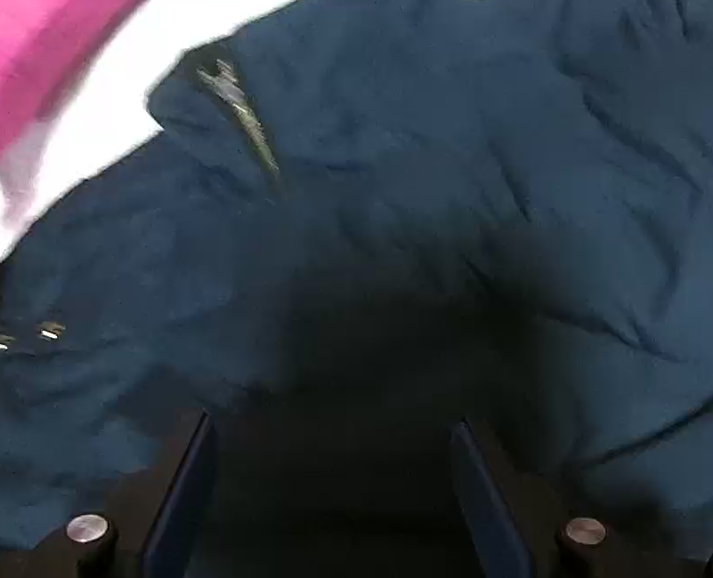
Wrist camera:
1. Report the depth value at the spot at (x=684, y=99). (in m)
Approximately 0.137m.
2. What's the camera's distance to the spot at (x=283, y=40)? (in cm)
About 22.5cm from the camera.
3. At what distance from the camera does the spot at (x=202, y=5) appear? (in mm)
Its depth is about 368mm.
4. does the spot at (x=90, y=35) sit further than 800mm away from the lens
Nope
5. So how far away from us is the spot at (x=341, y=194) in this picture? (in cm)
About 19.7cm from the camera.
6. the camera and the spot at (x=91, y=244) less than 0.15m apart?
Nope
